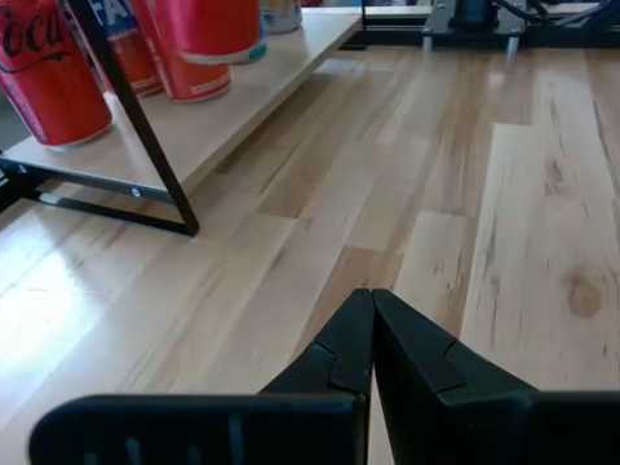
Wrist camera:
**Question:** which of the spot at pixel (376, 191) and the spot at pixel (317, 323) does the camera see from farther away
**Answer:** spot at pixel (376, 191)

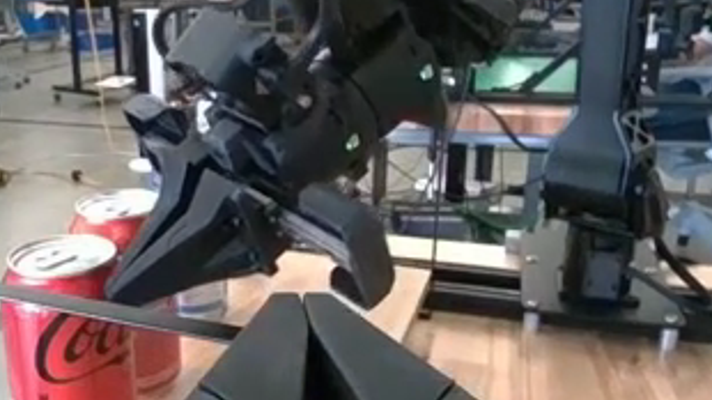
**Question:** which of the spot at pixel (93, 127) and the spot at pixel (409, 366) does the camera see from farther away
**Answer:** spot at pixel (93, 127)

